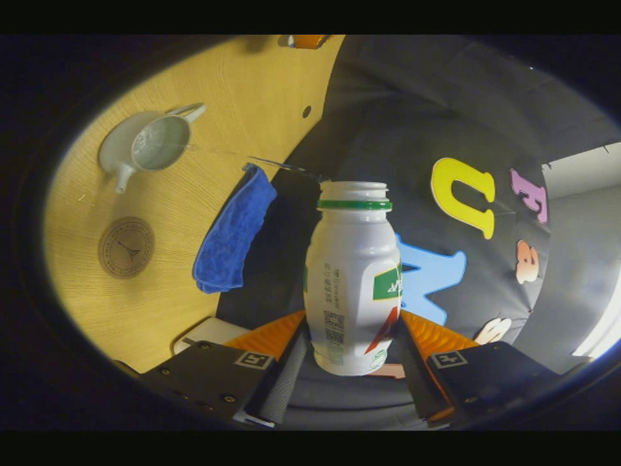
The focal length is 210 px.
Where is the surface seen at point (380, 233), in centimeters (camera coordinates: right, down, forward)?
(3.3, 0.0, 9.8)

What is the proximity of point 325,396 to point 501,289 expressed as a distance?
2.198ft

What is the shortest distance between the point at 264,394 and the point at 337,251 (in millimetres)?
77

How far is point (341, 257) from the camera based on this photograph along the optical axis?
9.6 centimetres

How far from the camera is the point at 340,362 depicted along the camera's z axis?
112 mm

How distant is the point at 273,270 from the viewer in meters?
0.511

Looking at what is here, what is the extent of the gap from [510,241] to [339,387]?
0.728 meters

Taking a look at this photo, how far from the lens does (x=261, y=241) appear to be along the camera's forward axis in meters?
0.518

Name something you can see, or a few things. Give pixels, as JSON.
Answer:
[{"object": "round brown coaster", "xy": [125, 246]}, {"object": "white plastic water bottle", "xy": [352, 284]}]

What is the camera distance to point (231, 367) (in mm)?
64

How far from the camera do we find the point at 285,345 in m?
0.095

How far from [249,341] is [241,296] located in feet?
1.535

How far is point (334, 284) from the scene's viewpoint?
10.0cm

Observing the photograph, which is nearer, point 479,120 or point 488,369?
point 488,369

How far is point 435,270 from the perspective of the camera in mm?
495

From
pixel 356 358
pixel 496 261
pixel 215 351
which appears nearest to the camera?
pixel 215 351

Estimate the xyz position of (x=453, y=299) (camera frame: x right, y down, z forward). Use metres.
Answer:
(0.414, 0.213, 0.490)

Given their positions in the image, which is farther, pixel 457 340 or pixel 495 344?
pixel 457 340
